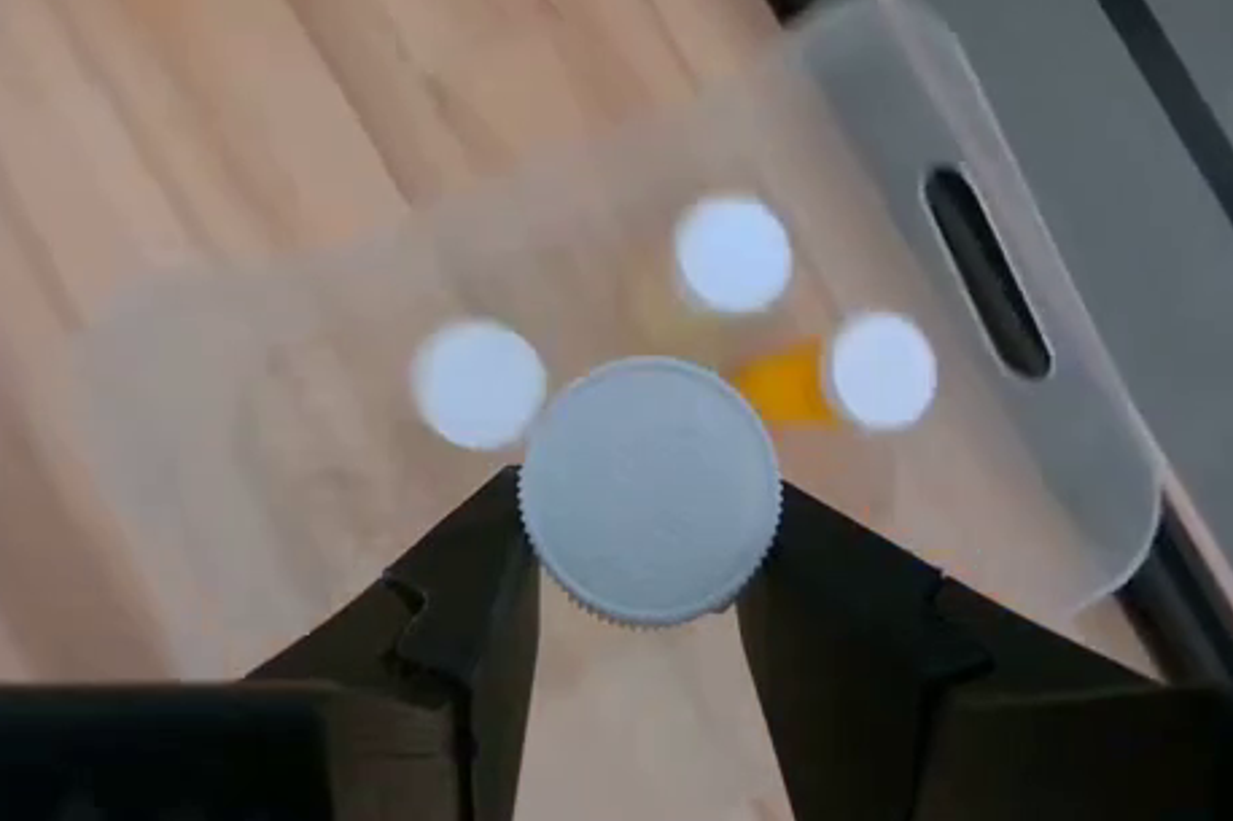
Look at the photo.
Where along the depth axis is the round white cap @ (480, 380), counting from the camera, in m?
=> 0.183 meters.
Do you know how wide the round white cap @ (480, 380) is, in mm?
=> 27 millimeters.
